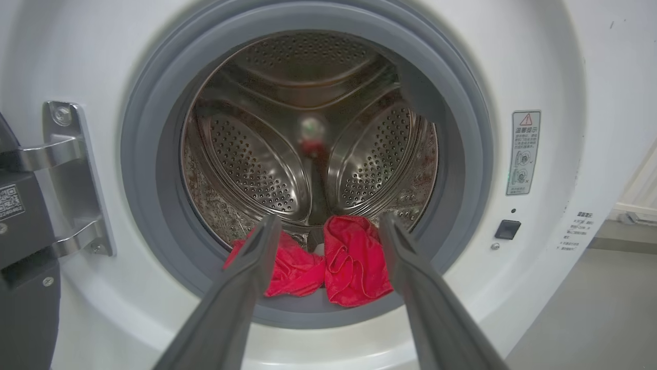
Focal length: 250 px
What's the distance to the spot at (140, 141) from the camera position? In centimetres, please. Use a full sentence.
The distance between the lens and the spot at (140, 141) is 19.3 cm.
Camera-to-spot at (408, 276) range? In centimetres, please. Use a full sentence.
The spot at (408, 276) sits 7.4 cm from the camera.
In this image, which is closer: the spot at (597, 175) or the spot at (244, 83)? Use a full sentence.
Of the spot at (597, 175) and the spot at (244, 83), the lower depth value goes to the spot at (597, 175).
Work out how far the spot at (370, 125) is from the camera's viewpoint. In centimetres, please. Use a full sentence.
The distance from the camera to the spot at (370, 125) is 52.9 cm.
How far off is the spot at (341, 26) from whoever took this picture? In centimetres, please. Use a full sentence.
From the viewpoint of this photo, the spot at (341, 26) is 17.2 cm away.
